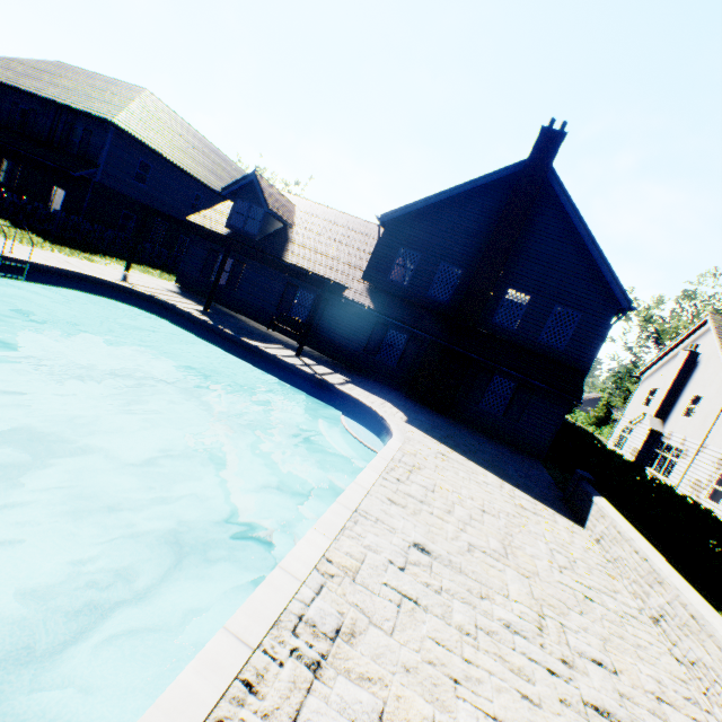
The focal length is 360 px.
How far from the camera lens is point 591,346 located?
568 inches

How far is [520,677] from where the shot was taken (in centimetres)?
354

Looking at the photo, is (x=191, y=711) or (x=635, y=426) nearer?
(x=191, y=711)

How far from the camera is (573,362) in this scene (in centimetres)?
1462

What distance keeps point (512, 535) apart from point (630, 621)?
1888 millimetres

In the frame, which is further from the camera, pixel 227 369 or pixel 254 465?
pixel 227 369

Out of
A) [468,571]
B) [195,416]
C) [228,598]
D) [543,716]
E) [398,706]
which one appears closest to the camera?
[398,706]

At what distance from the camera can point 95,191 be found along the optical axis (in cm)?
2167

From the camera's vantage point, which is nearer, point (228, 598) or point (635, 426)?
point (228, 598)

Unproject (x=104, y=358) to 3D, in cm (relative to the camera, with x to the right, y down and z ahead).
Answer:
(-920, -10, 1295)

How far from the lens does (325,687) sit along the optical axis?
2.68 m

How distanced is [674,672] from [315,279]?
547 inches

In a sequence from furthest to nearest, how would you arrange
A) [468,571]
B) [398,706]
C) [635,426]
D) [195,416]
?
1. [635,426]
2. [195,416]
3. [468,571]
4. [398,706]

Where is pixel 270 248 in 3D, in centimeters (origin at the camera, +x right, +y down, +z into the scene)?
(-463, -573, 1842)

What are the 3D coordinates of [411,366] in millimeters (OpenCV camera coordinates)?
(2279, 230, 16391)

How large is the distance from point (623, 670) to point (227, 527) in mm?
6435

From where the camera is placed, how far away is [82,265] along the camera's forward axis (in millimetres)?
14039

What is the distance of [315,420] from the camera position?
481 inches

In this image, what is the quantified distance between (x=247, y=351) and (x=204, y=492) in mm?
6139

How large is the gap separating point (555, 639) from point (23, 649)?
20.6ft

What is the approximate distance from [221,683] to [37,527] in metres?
5.41

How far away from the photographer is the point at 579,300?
47.7ft

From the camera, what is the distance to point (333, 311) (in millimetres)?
17438
